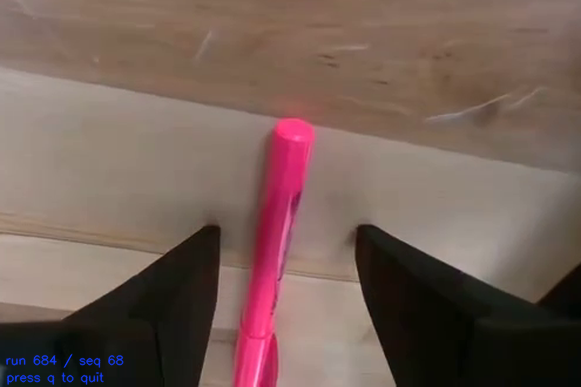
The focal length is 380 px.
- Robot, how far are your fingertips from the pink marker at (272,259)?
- About 0.008 metres
